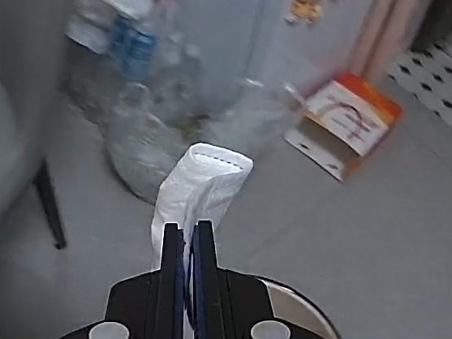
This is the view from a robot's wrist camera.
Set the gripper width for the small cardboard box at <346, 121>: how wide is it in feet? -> 0.7
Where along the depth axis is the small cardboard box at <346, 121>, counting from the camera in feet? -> 4.0
